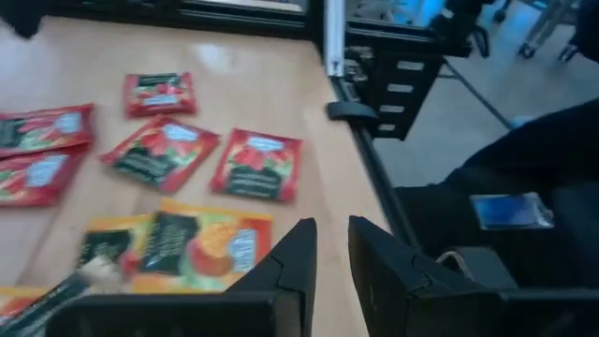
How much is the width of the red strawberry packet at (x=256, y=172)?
The real-world width of the red strawberry packet at (x=256, y=172) is close to 6.5 cm.

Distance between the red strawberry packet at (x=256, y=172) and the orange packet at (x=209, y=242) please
The straight-line distance between the red strawberry packet at (x=256, y=172) and the orange packet at (x=209, y=242) is 7.3 cm.

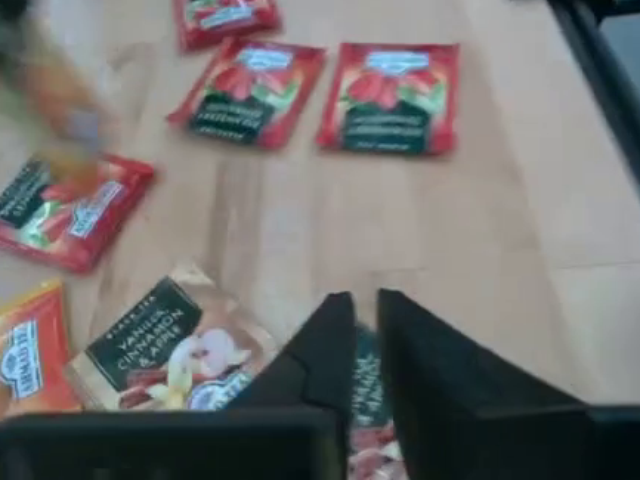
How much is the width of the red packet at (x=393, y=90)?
The real-world width of the red packet at (x=393, y=90) is close to 6.3 cm.

